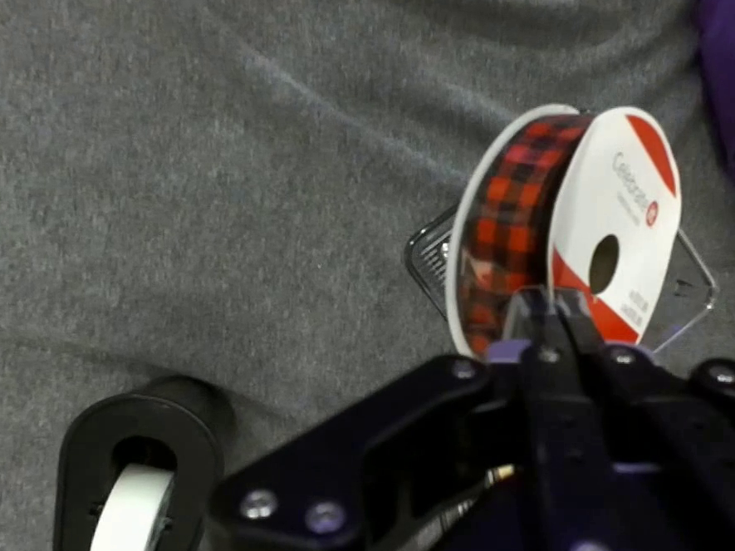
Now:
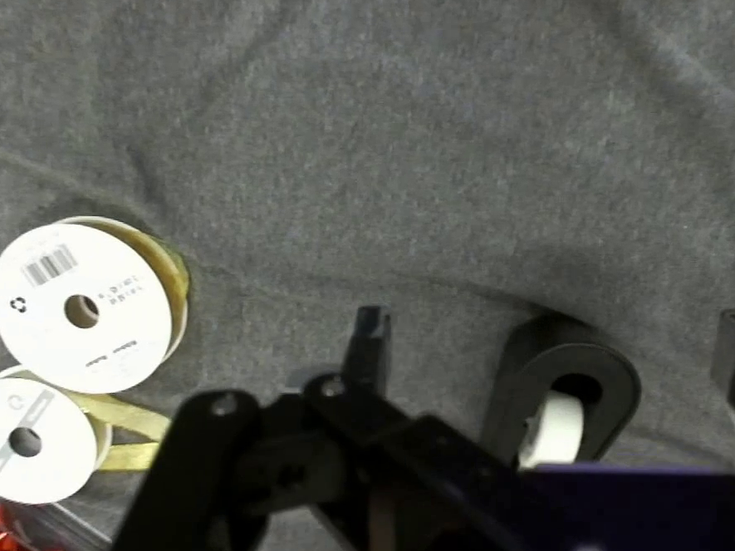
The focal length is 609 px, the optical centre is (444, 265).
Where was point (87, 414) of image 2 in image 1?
out of view
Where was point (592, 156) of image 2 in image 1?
[201, 188]
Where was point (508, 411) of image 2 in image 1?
[63, 493]
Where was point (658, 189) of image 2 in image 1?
[282, 224]
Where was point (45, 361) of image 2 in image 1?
out of view
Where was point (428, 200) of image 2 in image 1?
[6, 243]
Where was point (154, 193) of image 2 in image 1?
out of view
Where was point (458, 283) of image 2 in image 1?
[53, 343]
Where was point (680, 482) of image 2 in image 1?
on the gripper
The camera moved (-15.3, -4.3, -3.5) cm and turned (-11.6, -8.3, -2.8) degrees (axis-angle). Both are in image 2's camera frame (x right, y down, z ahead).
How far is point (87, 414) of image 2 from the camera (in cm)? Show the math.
In image 1: out of view, so can't triangulate
Depth ≈ 36.4 cm
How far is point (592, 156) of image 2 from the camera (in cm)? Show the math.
In image 1: (201, 188)
Lens distortion: small
Without the rotation = (201, 188) rotated by (11.6, 8.3, 2.8) degrees = (296, 54)
Shift in x = 296 - 592 = -296 px
Pixels from centre = 296 - 444 = -148 px
Depth = (focal length · move right - pixels from centre · move ahead) / shift = (609 · (-15.3) - (-148) · (-3.5)) / (-296) = (-9317.7 - 518) / (-296) = -9835.7 / (-296) = 33.2 cm
